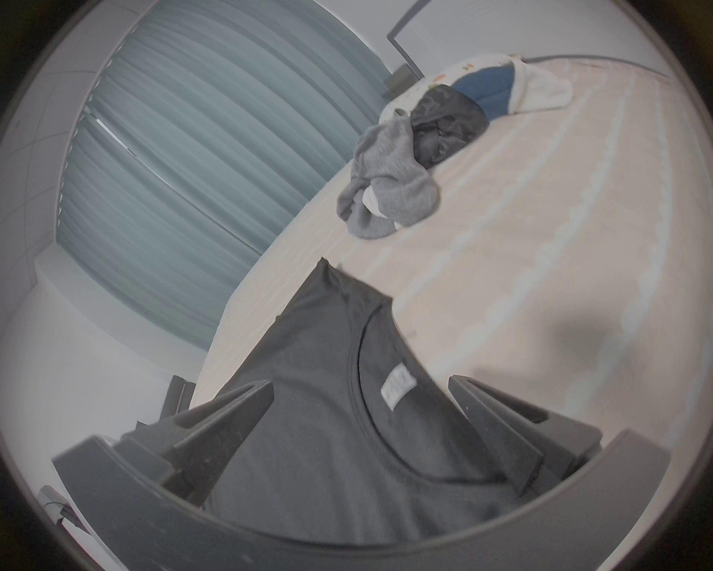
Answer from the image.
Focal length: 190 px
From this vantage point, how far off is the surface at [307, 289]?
approx. 28.7 cm
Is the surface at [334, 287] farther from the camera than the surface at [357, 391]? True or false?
true
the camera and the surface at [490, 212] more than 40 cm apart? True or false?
false
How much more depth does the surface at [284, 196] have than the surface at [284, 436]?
approx. 112.9 cm
